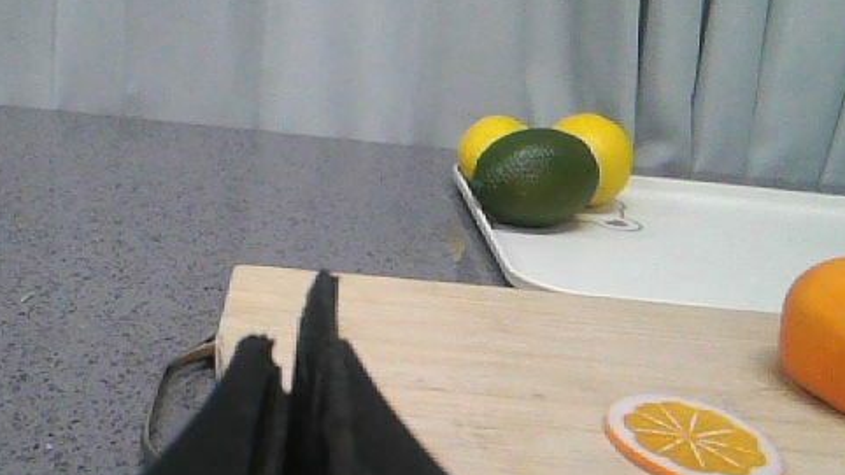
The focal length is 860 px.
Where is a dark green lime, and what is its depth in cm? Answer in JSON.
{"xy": [537, 176], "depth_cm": 54.5}
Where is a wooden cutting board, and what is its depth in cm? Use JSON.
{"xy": [505, 377], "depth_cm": 33.9}
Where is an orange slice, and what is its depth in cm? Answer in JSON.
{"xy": [693, 444], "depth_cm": 29.9}
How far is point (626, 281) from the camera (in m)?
0.490
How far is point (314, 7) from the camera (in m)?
0.752
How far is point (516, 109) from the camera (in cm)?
78.8
